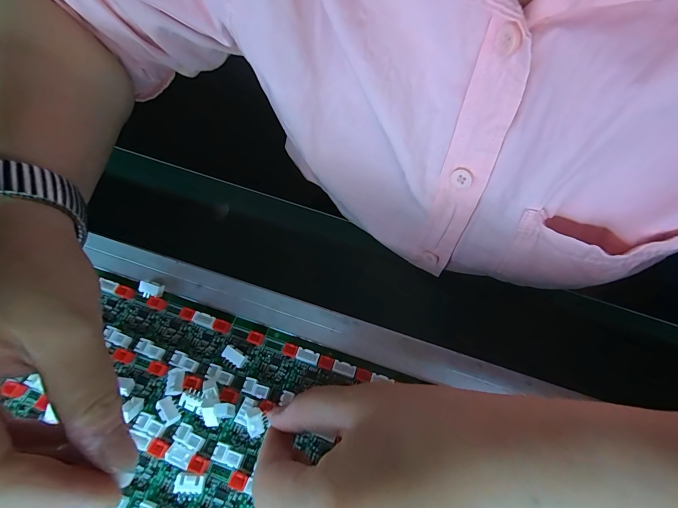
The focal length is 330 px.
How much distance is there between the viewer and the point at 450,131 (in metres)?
0.182

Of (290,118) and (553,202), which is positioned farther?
(290,118)

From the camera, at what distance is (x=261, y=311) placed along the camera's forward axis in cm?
20.5

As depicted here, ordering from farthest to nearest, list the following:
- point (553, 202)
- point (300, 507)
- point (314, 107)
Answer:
point (314, 107)
point (553, 202)
point (300, 507)

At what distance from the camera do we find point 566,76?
0.135 metres

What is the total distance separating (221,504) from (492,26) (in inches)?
10.09

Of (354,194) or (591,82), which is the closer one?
(591,82)

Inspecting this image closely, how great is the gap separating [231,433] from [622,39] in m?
0.244

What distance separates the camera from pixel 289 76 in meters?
0.188

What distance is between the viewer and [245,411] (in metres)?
0.171

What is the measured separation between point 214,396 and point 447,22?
21.9 cm

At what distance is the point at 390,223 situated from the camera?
0.245m

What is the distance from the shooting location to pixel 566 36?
0.131 m

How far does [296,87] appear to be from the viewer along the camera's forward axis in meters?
0.193

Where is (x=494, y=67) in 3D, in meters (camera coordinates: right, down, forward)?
(0.073, -0.087, 0.153)

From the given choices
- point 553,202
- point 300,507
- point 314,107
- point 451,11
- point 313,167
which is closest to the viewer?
point 300,507

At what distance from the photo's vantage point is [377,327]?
20.3 cm

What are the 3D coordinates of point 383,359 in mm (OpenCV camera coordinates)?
(26, 62, 194)

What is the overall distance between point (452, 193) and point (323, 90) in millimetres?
100

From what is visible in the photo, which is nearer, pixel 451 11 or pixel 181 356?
pixel 451 11

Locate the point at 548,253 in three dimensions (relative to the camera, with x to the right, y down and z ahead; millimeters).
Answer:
(122, 0, 192)

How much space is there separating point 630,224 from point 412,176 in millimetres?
115

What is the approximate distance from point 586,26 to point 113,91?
0.273 metres
